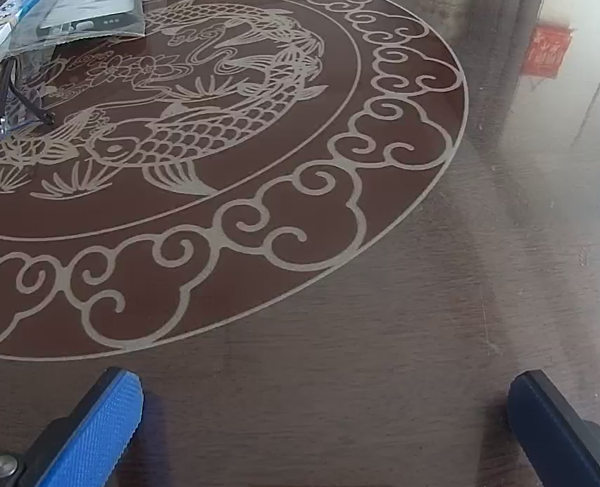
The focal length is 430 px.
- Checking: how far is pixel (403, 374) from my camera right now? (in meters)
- 0.118 meters
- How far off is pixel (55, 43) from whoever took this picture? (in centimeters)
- 21.6 centimeters
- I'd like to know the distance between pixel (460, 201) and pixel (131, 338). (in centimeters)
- 12.6 centimeters
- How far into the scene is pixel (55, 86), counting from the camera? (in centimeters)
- 22.8 centimeters
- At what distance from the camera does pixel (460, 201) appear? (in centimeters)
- 15.6 centimeters
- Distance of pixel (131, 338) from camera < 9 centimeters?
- no
